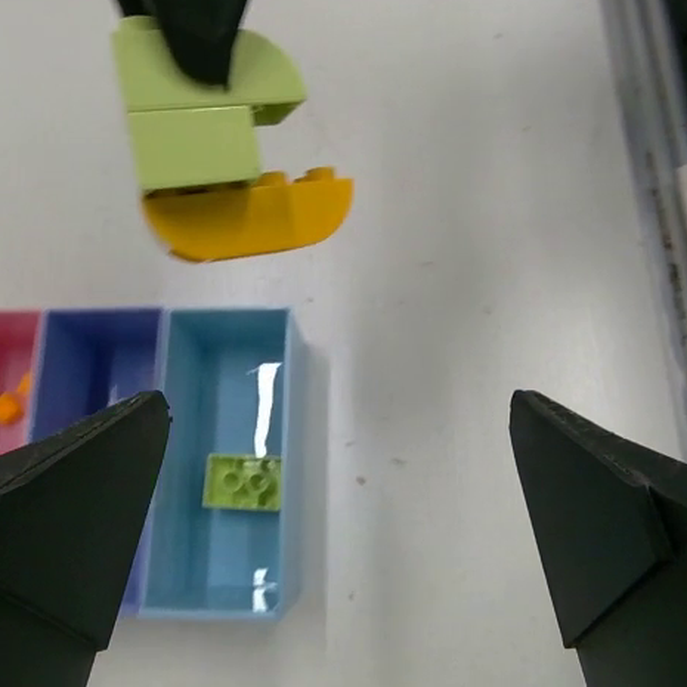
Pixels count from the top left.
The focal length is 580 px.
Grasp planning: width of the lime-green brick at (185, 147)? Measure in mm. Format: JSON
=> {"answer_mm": 19}
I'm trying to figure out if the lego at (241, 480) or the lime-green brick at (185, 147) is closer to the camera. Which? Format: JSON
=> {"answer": "lime-green brick"}
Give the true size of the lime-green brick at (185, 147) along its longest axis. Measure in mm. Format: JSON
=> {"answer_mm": 31}
